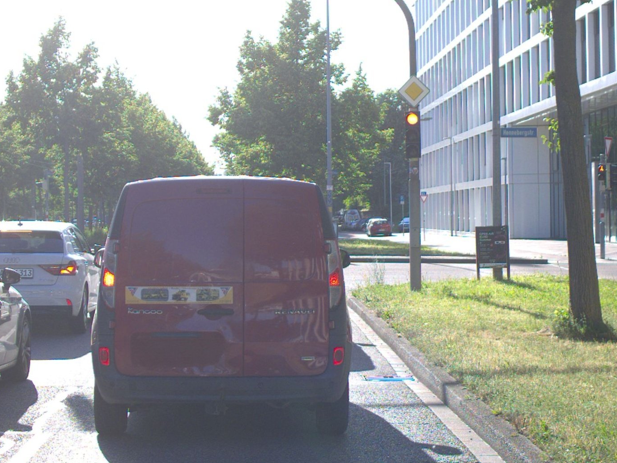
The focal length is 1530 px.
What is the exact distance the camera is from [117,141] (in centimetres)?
7170

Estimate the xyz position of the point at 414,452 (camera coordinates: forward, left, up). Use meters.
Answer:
(10.03, -0.69, -1.43)

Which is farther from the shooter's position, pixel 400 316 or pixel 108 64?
pixel 108 64

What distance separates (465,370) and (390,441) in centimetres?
313

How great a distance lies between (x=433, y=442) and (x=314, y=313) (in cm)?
137

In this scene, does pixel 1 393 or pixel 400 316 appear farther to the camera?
pixel 400 316

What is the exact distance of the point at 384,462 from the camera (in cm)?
956

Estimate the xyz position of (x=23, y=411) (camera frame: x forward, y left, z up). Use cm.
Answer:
(1189, 222, -139)

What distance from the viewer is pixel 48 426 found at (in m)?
11.1

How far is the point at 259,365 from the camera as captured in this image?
9.95 metres

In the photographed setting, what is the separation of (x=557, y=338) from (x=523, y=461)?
7.60m

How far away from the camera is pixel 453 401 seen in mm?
12739

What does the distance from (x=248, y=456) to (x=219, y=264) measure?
1.25 m

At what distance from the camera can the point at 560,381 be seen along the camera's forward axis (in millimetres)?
12556

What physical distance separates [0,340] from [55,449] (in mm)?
2398

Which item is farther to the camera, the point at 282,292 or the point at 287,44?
the point at 287,44

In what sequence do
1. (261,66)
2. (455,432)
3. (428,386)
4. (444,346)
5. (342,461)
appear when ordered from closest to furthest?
(342,461) < (455,432) < (428,386) < (444,346) < (261,66)

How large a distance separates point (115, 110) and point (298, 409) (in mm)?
61739

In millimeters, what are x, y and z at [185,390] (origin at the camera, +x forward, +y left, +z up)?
(9839, 791, -1013)

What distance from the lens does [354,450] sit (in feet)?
32.8

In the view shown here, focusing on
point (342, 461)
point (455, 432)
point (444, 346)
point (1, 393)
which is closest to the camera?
point (342, 461)

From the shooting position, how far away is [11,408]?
478 inches

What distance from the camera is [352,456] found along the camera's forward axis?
9845 mm
